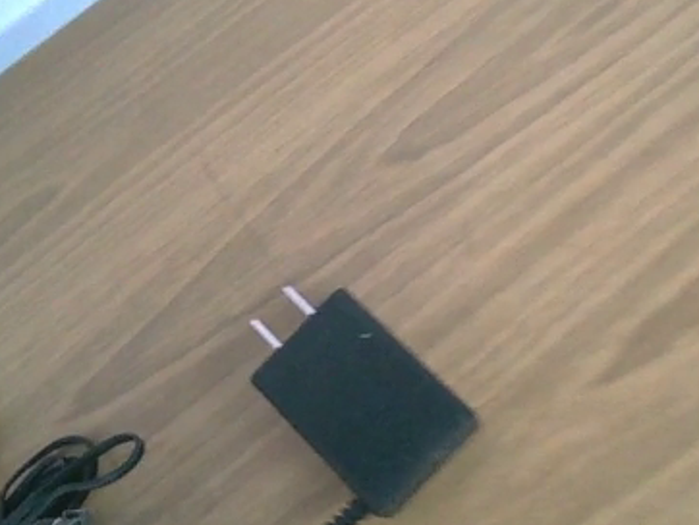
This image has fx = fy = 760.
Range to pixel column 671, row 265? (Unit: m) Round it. about 0.20 m
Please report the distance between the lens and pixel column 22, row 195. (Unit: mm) about 263 mm
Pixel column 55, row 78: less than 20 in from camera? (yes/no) yes
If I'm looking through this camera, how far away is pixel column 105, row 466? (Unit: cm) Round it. about 22 cm
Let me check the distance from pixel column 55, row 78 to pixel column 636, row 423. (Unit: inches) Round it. about 9 in
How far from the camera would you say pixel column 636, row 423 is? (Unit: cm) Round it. about 19 cm
